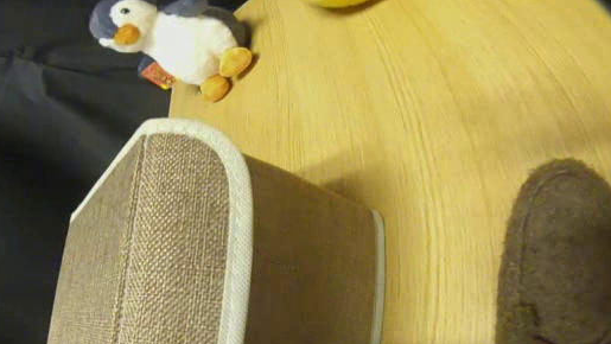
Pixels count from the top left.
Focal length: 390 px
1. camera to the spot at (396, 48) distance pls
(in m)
Looks like 0.348 m.
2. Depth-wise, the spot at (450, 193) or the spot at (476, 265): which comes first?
The spot at (476, 265), by the look of it.
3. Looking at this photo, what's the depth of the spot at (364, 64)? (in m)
0.374 m, roughly.
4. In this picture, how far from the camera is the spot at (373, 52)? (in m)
Estimated at 0.369 m.
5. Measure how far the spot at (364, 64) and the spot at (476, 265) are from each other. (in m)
It comes to 0.233 m.
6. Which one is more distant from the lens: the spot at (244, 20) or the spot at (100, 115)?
the spot at (100, 115)
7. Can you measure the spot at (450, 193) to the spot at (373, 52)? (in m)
It's about 0.181 m.
